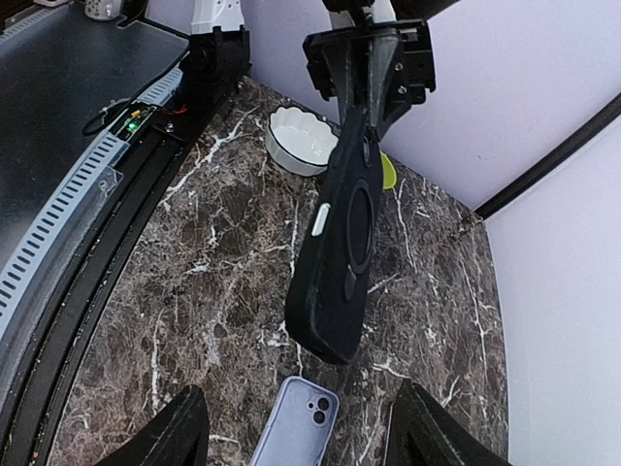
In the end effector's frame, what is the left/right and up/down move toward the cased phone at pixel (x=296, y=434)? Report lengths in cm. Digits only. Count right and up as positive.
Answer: -0.7, -25.6
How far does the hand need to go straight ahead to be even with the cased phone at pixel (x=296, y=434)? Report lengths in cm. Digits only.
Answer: 13.6
